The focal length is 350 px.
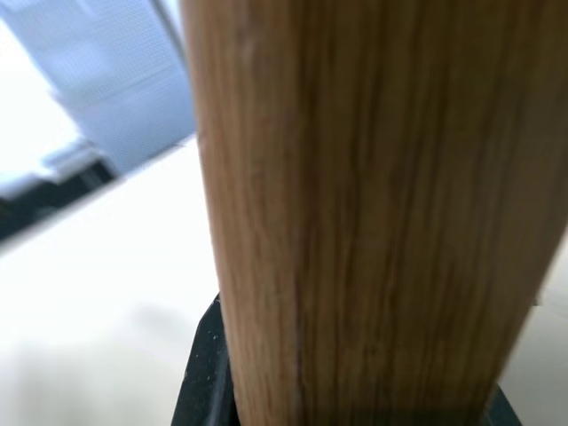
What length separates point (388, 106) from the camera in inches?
1.47

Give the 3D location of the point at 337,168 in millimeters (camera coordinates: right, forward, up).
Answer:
(7, 40, 5)

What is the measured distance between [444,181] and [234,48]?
0.090 ft

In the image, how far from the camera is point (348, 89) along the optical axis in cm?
3.7

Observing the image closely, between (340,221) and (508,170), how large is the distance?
20 millimetres

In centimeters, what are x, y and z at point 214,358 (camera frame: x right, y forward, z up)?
(-1.1, 6.0, -2.5)

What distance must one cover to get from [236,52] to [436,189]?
27 millimetres

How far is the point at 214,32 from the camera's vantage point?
0.036 metres

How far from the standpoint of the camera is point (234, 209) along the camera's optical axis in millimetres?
44

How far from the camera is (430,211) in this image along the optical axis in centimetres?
4.2

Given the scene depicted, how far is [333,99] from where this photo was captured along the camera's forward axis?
0.037 metres

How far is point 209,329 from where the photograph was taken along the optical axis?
66 mm

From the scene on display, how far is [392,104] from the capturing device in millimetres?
37

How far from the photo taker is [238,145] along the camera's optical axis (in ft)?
0.132

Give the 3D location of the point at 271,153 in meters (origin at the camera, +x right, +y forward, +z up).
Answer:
(-0.001, 0.039, 0.007)

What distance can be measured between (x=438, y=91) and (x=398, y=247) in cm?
1.8
